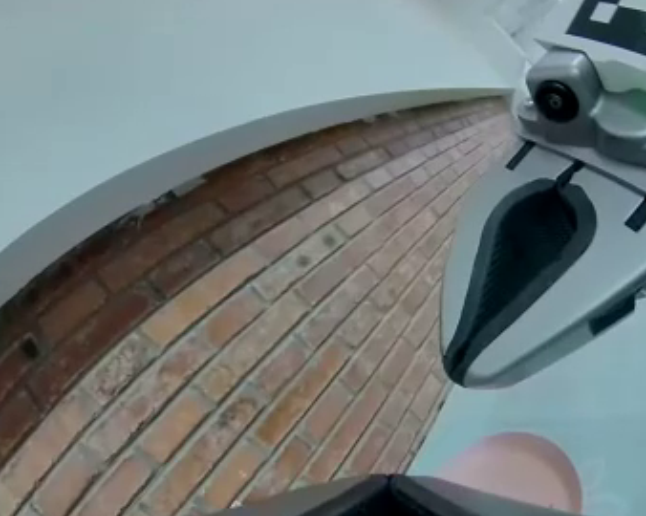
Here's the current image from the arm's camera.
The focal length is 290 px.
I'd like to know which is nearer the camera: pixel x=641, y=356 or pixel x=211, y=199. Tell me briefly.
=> pixel x=641, y=356
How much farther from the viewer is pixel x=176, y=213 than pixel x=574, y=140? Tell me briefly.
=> by 0.492 metres
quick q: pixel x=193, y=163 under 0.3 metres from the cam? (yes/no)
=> no
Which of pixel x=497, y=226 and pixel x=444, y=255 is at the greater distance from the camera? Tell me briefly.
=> Looks like pixel x=444, y=255.
